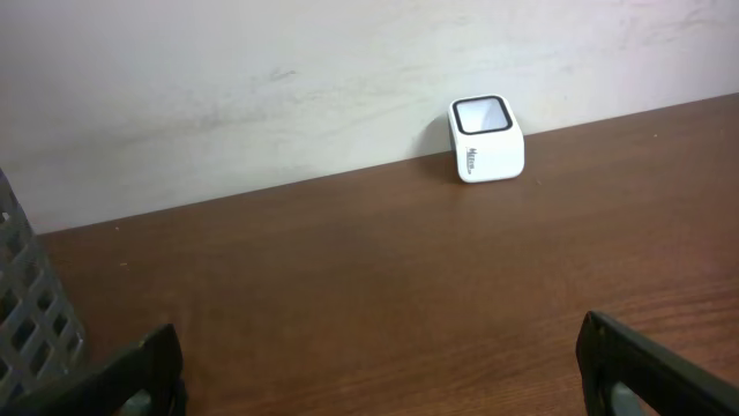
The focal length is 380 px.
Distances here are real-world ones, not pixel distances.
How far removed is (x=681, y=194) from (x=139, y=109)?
0.72m

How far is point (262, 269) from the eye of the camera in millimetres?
433

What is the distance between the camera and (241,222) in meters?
0.54

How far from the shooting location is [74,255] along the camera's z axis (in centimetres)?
53.6

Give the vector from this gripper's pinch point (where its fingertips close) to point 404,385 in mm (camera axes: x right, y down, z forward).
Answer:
(26, 98, 183)

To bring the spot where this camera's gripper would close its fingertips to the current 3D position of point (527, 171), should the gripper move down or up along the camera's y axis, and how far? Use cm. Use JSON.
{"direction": "up", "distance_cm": 8.7}

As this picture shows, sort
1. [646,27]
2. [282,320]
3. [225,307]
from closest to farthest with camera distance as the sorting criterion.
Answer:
1. [282,320]
2. [225,307]
3. [646,27]

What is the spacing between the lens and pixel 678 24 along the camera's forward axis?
1.942ft

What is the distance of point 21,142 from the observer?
553 mm

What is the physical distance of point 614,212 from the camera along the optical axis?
420 mm

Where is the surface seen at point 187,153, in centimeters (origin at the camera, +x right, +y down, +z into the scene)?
(-29.0, -8.8, 59.0)

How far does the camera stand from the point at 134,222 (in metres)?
0.60

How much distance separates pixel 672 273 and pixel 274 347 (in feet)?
1.18

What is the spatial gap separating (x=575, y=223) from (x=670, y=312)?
0.14 m

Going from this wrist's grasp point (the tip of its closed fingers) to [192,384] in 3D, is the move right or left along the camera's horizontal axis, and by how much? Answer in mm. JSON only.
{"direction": "left", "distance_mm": 147}

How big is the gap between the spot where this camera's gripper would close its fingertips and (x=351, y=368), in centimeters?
22.4

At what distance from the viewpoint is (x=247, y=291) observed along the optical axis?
0.40 metres

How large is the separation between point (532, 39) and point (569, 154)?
18.6 cm

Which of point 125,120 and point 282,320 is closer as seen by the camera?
point 282,320

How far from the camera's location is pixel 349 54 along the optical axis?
1.812ft

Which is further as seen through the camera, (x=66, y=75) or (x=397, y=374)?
(x=66, y=75)

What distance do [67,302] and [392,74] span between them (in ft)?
1.57

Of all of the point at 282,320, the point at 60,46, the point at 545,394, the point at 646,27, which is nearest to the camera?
the point at 545,394

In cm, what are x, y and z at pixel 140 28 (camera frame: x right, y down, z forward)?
(-31.4, -24.5, 50.5)

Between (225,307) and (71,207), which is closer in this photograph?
(225,307)

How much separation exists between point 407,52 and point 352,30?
0.284ft

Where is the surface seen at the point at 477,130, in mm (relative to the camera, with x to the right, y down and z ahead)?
(148, -109, 520)
